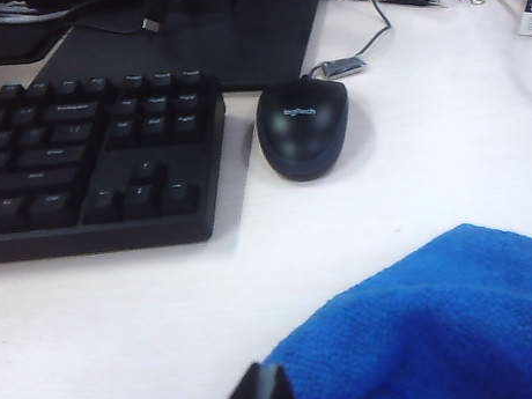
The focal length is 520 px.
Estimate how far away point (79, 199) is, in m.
0.288
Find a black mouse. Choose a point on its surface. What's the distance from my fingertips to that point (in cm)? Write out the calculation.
Where the fingertips would meet: at (266, 371), depth ~ 9.5 cm
Black mouse: at (301, 113), depth ~ 33.0 cm
Ahead = object depth - fingertip depth = 33.0 - 9.5 = 23.5 cm
Right of the fingertips ~ -0.1 cm
Down from the fingertips ~ -6.8 cm
Straight-line distance = sqrt(ahead**2 + right**2 + down**2) = sqrt(23.5**2 + (-0.1)**2 + (-6.8)**2) = 24.5 cm
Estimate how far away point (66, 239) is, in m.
0.277
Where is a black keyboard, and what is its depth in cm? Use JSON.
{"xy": [65, 168], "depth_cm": 29.9}
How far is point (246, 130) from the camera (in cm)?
38.1
